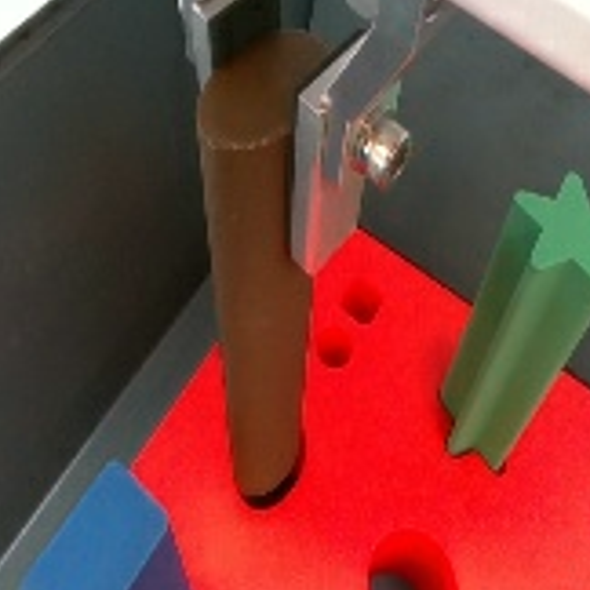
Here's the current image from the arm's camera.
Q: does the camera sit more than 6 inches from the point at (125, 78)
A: Yes.
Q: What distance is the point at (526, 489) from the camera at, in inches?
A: 9.8 inches.
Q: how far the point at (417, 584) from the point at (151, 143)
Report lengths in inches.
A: 8.2 inches.
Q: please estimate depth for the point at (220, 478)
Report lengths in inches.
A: 9.7 inches.
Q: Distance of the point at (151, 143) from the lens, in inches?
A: 11.6 inches.
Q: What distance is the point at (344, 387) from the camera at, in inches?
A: 10.6 inches.
